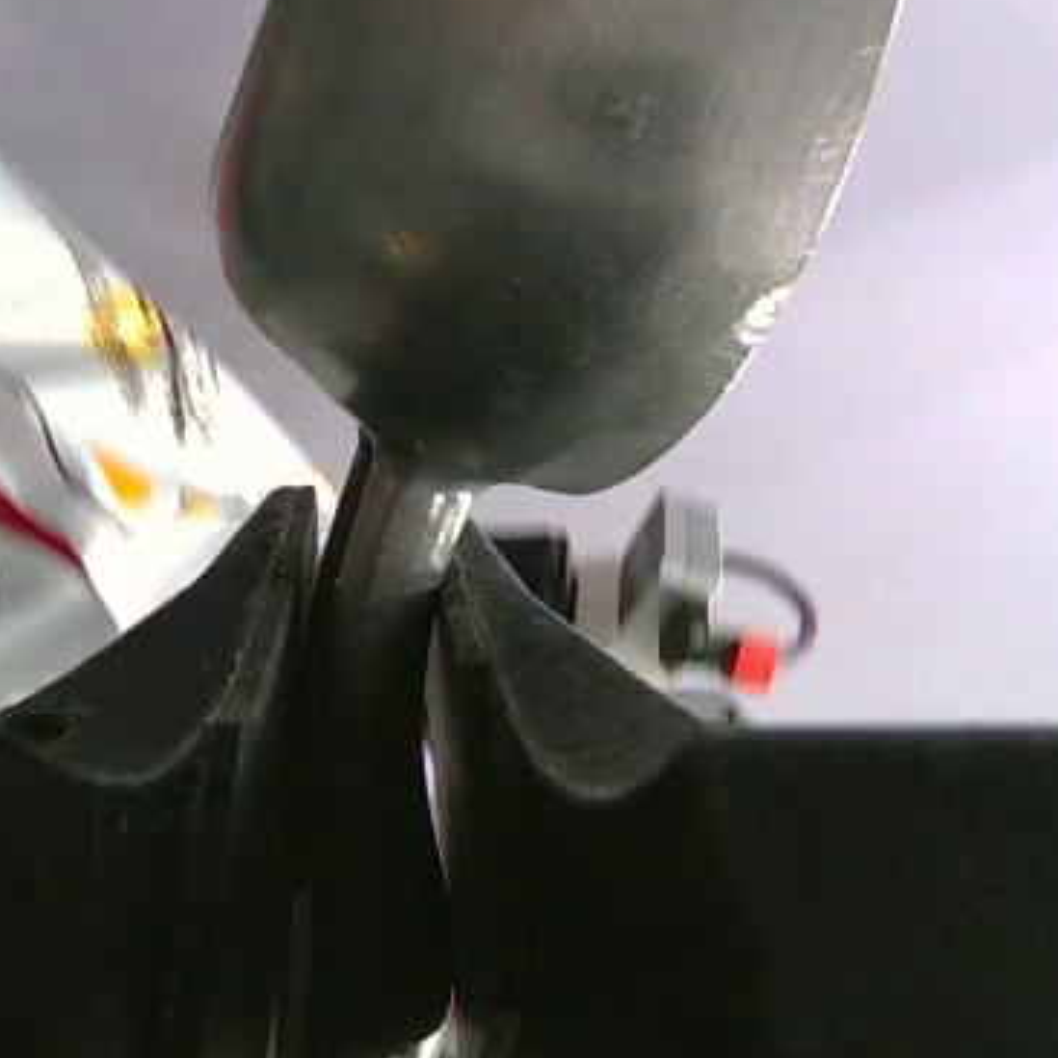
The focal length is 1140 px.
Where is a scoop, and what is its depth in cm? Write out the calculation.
Pixel: (542, 125)
Endpoints: (237, 94), (791, 279)
Apparent size = √((791 − 237)² + (279 − 94)²) = 584 px
Real size ≈ 4.9 cm
Depth = focal length × real size ÷ apparent size = 1140 × 4.9 ÷ 584 = 9.6 cm
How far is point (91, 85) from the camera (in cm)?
74.4
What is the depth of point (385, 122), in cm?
9.0
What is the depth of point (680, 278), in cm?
9.4
